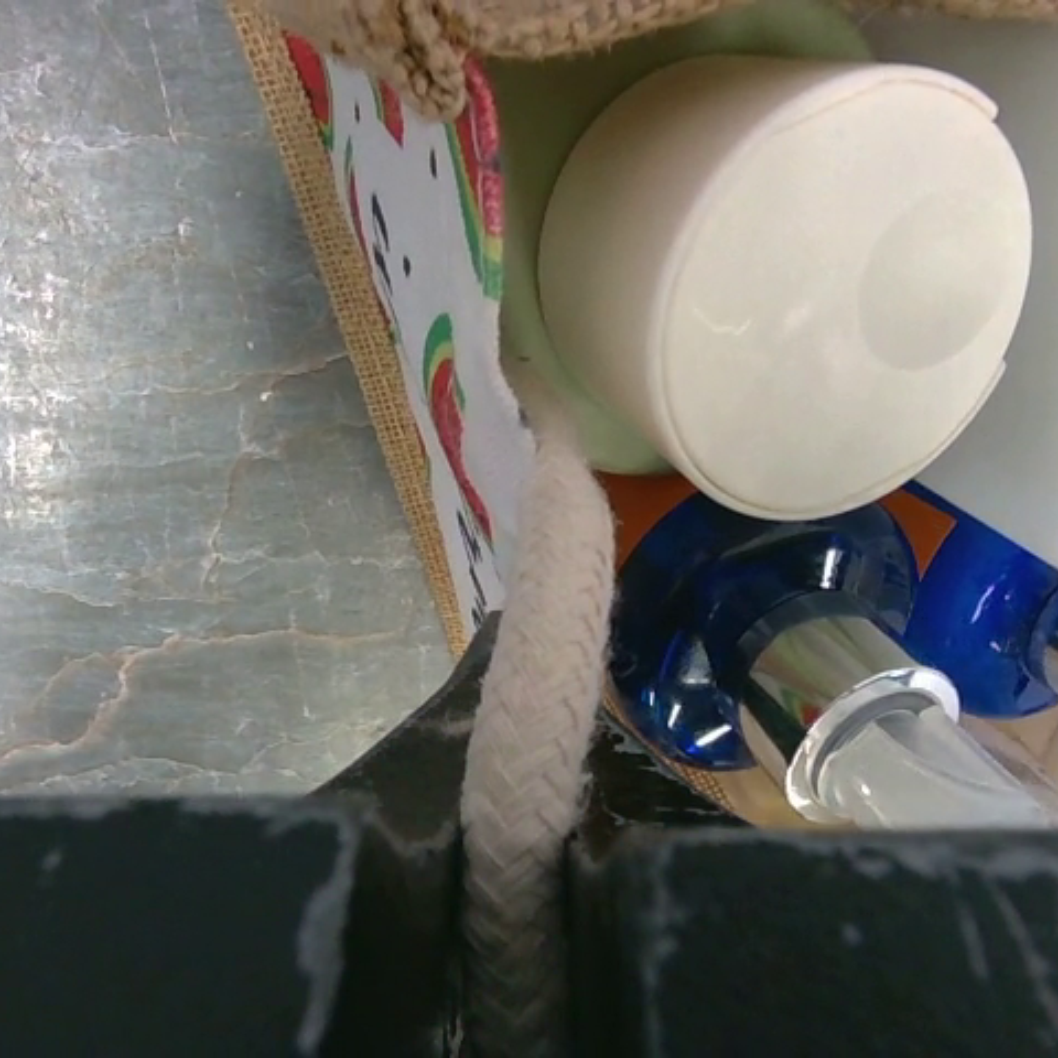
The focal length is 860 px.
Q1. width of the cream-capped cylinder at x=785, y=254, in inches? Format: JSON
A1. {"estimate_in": 2.1}

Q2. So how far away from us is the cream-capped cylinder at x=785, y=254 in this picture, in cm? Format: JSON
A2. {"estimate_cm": 8.1}

